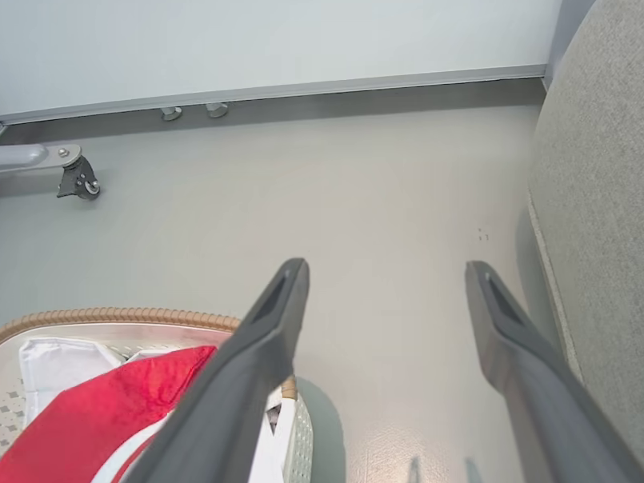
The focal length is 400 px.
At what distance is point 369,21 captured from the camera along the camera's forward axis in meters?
0.52

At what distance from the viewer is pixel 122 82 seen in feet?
2.15

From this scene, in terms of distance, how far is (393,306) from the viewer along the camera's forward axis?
17.73 inches

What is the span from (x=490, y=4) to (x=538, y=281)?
362 mm

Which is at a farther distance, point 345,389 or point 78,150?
point 78,150

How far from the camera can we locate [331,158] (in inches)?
24.32

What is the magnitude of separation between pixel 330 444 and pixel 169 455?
0.36m

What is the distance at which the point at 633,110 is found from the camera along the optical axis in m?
0.19

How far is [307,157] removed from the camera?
63.1cm

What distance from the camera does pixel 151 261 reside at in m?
0.57

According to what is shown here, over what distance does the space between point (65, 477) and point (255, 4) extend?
0.54m

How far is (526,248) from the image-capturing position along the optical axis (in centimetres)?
45.4

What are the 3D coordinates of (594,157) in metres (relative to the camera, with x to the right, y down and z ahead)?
(0.169, -0.052, 0.225)

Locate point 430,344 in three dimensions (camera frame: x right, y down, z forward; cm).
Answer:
(11.7, 11.2, 41.6)

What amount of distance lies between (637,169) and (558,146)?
10.5cm

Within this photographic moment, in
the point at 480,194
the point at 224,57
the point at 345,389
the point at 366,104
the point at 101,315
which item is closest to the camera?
the point at 101,315

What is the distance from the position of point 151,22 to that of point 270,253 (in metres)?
0.36

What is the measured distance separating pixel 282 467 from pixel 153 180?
561 mm

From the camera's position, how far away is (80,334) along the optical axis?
36.6 cm

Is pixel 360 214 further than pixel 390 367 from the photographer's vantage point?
Yes

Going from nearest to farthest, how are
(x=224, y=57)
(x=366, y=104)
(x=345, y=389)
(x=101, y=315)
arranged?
1. (x=101, y=315)
2. (x=345, y=389)
3. (x=224, y=57)
4. (x=366, y=104)

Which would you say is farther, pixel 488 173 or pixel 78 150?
pixel 78 150

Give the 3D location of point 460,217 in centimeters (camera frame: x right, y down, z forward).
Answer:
(18.2, -3.1, 50.1)
